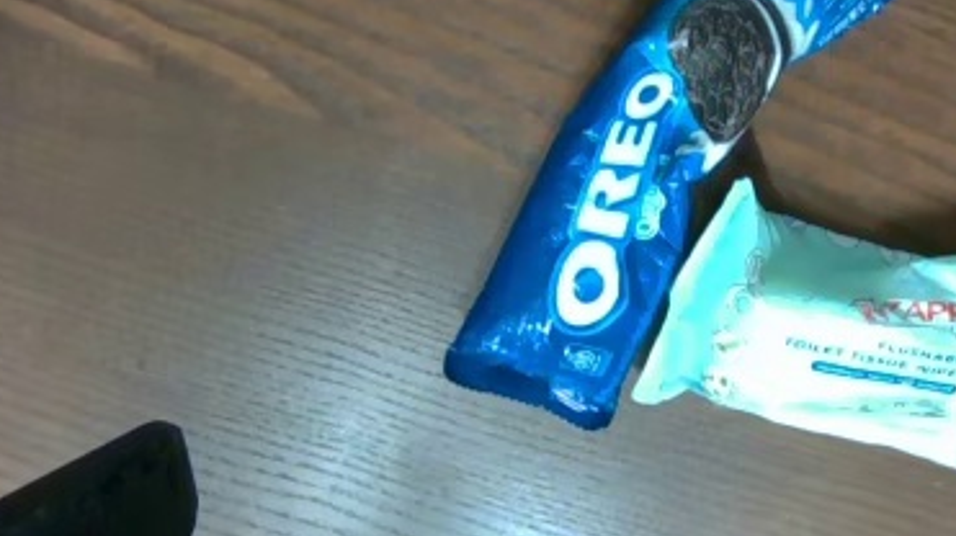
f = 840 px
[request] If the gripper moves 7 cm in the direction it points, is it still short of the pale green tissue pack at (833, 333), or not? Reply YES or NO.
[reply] YES
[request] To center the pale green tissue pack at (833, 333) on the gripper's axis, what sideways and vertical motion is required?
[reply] It's 0.077 m to the right and 0.086 m down.
